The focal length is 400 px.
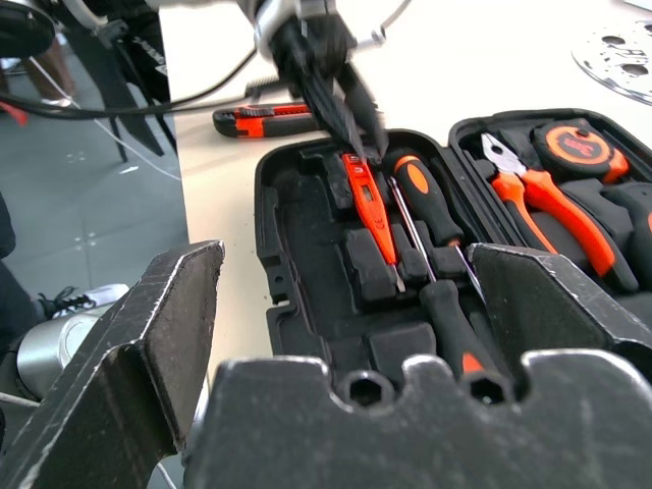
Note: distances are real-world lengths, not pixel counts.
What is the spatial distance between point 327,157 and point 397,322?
0.139m

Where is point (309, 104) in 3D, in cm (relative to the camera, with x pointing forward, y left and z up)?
(27.3, 0.9, 9.3)

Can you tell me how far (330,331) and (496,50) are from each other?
1.351ft

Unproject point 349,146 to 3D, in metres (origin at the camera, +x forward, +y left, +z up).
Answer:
(0.269, -0.018, 0.064)

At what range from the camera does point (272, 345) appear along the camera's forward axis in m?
0.207

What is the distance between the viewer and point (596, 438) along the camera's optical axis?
4.3 centimetres

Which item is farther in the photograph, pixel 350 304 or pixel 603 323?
pixel 350 304

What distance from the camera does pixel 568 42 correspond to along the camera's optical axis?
477mm

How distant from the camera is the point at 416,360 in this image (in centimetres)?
5.5

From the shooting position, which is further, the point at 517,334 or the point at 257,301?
the point at 257,301

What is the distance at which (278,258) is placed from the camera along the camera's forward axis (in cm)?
24.1

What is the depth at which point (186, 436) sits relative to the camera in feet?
0.231

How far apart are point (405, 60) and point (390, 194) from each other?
0.238 meters

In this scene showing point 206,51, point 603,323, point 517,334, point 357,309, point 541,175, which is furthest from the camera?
point 206,51

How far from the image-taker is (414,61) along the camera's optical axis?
45.2 cm

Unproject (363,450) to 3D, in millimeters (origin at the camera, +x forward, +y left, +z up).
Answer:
(42, -4, -22)

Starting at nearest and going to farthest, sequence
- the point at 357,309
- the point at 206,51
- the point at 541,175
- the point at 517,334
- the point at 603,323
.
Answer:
1. the point at 603,323
2. the point at 517,334
3. the point at 357,309
4. the point at 541,175
5. the point at 206,51

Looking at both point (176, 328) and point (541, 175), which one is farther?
point (541, 175)

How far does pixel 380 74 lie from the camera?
43.5cm

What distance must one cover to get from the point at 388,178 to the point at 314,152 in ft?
0.198

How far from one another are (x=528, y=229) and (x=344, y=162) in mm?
133

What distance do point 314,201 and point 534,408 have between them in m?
0.260

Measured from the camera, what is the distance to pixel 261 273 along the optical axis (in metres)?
0.268
